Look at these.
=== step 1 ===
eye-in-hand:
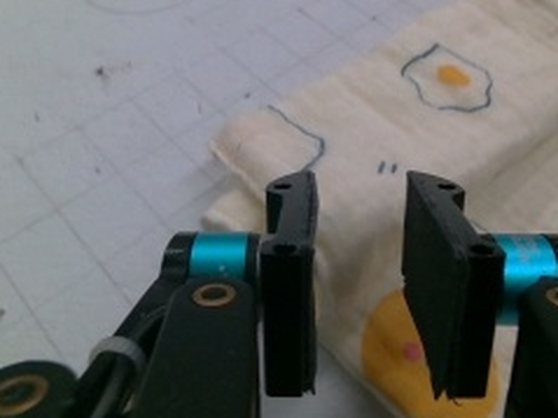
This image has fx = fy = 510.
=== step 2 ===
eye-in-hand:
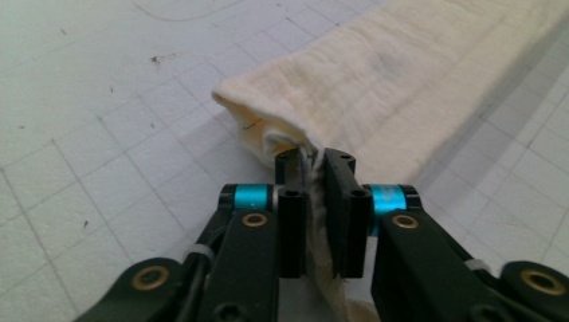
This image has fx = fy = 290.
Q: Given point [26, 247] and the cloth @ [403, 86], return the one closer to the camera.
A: point [26, 247]
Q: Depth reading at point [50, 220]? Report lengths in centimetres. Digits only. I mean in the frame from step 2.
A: 10.5
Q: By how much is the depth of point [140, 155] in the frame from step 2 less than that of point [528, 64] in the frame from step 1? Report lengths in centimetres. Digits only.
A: 4.5
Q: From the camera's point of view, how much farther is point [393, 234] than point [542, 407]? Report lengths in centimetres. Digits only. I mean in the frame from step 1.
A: 6.0
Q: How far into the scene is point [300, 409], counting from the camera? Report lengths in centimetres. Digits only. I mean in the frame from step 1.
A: 11.9
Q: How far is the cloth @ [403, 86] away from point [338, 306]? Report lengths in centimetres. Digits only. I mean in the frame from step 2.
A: 11.4
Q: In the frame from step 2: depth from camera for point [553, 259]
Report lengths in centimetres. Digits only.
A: 11.0
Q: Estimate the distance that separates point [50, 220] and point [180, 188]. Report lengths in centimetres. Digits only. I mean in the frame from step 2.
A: 4.6
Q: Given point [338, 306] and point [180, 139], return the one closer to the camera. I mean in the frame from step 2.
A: point [338, 306]
